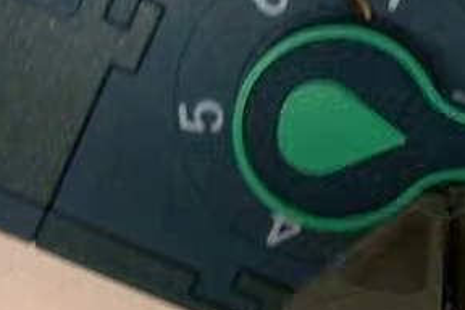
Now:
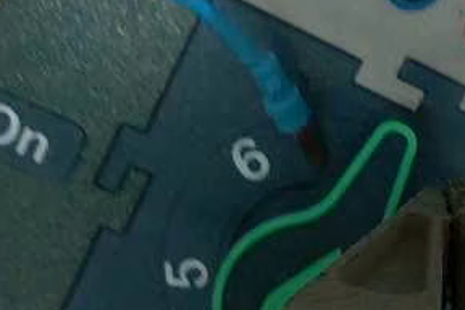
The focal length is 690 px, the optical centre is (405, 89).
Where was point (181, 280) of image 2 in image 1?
[196, 123]
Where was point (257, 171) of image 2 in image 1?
[276, 5]
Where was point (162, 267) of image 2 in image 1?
[176, 109]
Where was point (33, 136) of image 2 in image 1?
out of view
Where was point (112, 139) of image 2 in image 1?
out of view
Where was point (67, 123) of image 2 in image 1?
out of view
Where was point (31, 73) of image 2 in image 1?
out of view
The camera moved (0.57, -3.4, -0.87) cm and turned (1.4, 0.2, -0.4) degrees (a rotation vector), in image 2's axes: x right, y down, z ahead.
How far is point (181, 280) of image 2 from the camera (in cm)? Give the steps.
Same point in image 1: (196, 123)
Lens distortion: small
Corrected for the turn = (196, 123) rotated by (-1.4, -0.2, 0.4) degrees = (193, 138)
Shift in y = 138 − 280 = -142 px
Pixels from centre = 138 − 89 = 49 px
Depth = (focal length × move down − pixels from centre × move ahead) / shift = (690 × (-3.4) − 49 × (-0.87)) / (-142) = (-2346 − (-42.63)) / (-142) = -2303.37 / (-142) = 16.2 cm
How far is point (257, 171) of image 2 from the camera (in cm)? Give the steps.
Same point in image 1: (276, 5)
Lens distortion: small
Corrected for the turn = (276, 5) rotated by (-1.4, -0.2, 0.4) degrees = (274, 21)
Shift in y = 21 − 171 = -150 px
Pixels from centre = 21 − 89 = -68 px
Depth = (focal length × move down − pixels from centre × move ahead) / shift = (690 × (-3.4) − (-68) × (-0.87)) / (-150) = (-2346 − 59.16) / (-150) = -2405.16 / (-150) = 16.0 cm
